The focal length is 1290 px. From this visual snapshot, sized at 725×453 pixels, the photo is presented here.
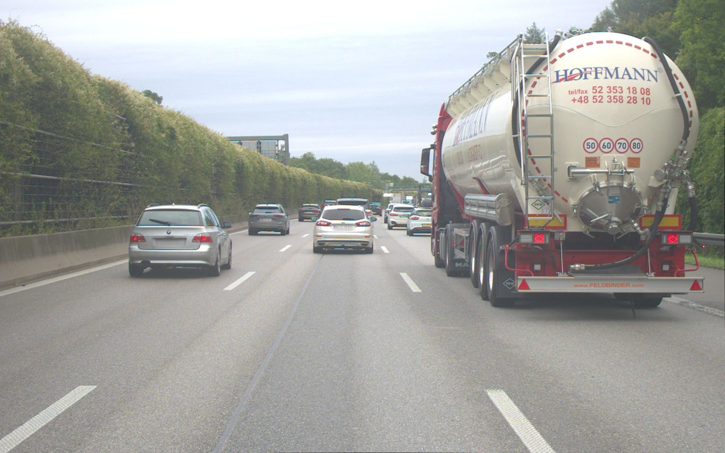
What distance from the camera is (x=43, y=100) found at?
28.2 m

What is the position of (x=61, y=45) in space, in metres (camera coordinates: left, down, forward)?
(6.99, -4.12, 30.31)

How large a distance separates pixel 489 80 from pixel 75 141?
13.0m

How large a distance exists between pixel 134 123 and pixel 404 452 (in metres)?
32.8

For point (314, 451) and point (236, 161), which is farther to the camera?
point (236, 161)

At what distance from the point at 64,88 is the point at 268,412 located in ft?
69.8

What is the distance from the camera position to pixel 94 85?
1270 inches

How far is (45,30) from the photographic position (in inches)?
1113

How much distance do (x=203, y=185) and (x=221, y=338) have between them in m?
41.8

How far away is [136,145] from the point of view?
40347 mm

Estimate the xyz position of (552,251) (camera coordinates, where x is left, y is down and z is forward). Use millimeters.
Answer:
(-2585, 402, 17355)

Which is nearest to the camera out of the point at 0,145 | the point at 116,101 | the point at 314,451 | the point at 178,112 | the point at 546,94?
the point at 314,451

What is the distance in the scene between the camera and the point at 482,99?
2390cm

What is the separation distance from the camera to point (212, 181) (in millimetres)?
57251

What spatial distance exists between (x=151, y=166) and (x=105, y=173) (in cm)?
783

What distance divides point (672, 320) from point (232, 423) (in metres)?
9.34

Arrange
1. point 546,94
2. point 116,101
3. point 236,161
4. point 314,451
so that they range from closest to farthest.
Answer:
point 314,451 → point 546,94 → point 116,101 → point 236,161

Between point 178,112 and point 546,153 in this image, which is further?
point 178,112

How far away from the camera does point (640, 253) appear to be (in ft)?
61.2

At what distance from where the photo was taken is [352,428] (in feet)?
29.0

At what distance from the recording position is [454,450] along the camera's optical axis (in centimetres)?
804

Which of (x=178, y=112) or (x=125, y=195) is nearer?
(x=125, y=195)

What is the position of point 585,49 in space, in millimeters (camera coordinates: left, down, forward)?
(-2763, -2105, 15860)
